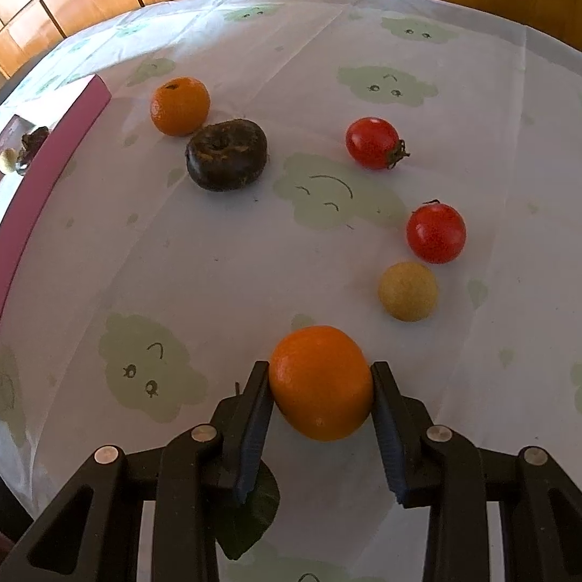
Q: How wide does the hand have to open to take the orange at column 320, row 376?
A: 1.3 inches
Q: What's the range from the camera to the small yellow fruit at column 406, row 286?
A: 4.8 inches
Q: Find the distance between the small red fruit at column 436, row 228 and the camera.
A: 5.0 inches
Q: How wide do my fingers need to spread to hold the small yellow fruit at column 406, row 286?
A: 0.9 inches
